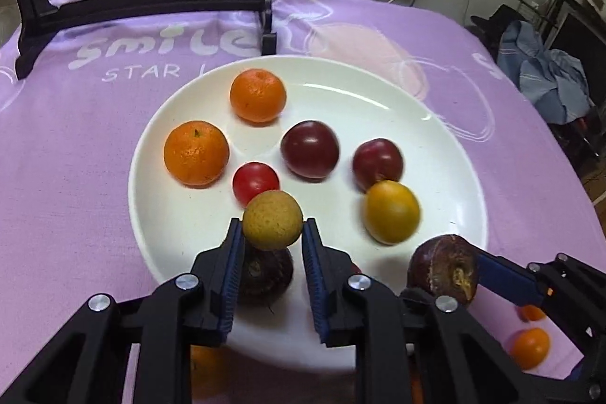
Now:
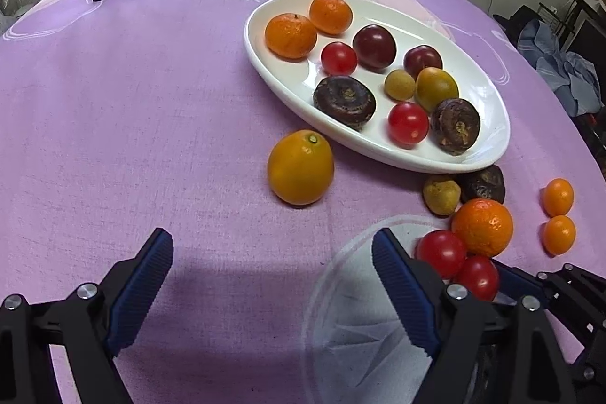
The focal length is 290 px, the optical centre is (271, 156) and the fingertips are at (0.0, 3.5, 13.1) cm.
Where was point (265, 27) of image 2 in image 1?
[165, 141]
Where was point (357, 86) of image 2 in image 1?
[266, 255]
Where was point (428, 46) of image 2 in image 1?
[385, 140]
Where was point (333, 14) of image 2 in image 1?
[258, 101]
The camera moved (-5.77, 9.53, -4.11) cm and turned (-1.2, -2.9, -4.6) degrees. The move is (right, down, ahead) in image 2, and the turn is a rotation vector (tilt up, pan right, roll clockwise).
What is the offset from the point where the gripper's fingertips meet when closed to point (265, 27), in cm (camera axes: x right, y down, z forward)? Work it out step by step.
Same point in image 1: (165, 141)
Lens distortion: too large to triangulate
Depth ≈ 24.2 cm
Right of the camera ≈ -0.6 cm
Down from the camera ≈ -11.7 cm
From the fingertips = (right, down, depth) − fingertips = (-0.6, -11.7, 24.2) − (0.0, 3.5, 13.1) = (-0.6, -15.2, 11.1) cm
Would closing now pinch that exact spot? no
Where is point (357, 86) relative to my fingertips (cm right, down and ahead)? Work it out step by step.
Same point in image 1: (266, 255)
Lens distortion: small
Without the rotation = (266, 255) rotated by (1.2, 2.9, 4.6) degrees = (273, 248)
Shift in y = 248 − 86 = 162 px
Pixels from centre = 248 − 156 = 92 px
Depth = (focal length × move down − pixels from centre × move ahead) / shift = (290 × 9.53 − 92 × (-4.11)) / 162 = (2763.7 − (-378.12)) / 162 = 3141.82 / 162 = 19.4 cm
Right of the camera ≈ 6.1 cm
Down from the camera ≈ -5.0 cm
From the fingertips = (right, down, depth) − fingertips = (6.1, -5.0, 19.4) − (0.0, 3.5, 13.1) = (6.1, -8.5, 6.3) cm
Would closing now pinch that exact spot? no
